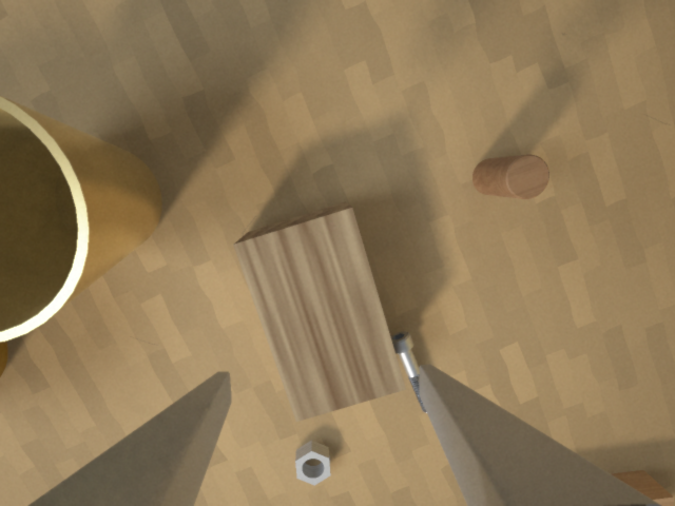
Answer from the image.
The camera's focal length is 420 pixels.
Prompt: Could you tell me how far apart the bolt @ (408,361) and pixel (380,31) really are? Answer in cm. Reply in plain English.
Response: The actual distance between the bolt @ (408,361) and pixel (380,31) is close to 17.1 cm.

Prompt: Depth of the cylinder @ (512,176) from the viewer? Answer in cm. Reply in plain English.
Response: As far as I can tell, the cylinder @ (512,176) is 18.2 cm from the camera.

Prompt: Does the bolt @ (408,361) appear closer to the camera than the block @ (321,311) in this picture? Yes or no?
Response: No.

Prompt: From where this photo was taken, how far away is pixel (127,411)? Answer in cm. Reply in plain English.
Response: Looking through the camera, pixel (127,411) is about 23.5 cm away.

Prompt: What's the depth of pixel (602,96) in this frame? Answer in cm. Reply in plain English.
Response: The scene depth at pixel (602,96) is 21.7 cm.

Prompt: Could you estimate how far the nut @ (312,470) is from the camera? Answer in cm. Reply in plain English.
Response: From the viewpoint of this photo, the nut @ (312,470) is 24.4 cm away.

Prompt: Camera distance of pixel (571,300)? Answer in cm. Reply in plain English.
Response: The camera is separated from pixel (571,300) by 23.7 cm.

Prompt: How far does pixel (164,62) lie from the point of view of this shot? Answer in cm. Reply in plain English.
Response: Looking through the camera, pixel (164,62) is about 20.3 cm away.

